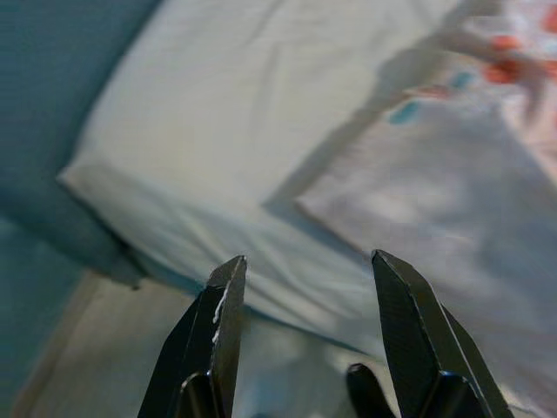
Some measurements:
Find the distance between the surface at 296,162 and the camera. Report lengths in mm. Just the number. 342
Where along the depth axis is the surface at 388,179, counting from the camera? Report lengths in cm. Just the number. 26.1
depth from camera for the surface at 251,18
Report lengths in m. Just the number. 0.426
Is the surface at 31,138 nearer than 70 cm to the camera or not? yes
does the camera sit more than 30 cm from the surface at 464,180 no
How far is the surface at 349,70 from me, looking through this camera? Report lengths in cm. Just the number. 41.6
